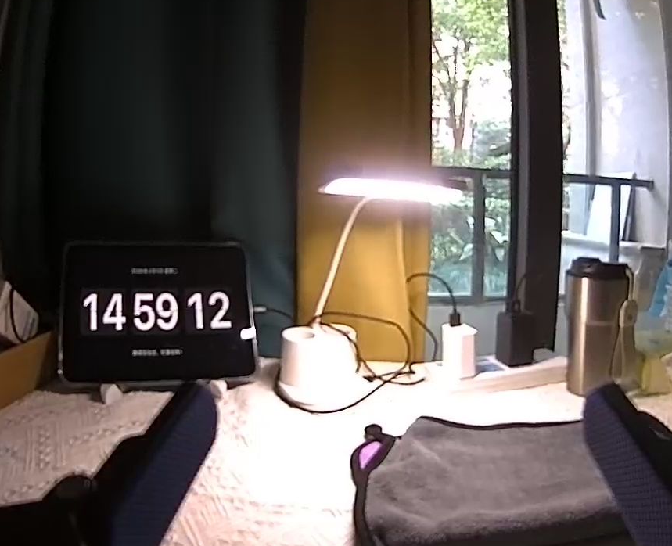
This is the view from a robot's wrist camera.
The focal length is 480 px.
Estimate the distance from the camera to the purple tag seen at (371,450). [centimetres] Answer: 41.8 cm
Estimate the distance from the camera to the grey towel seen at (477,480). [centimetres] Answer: 34.5 cm
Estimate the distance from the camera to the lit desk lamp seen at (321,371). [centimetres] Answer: 55.2 cm
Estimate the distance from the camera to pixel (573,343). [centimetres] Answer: 52.0 cm
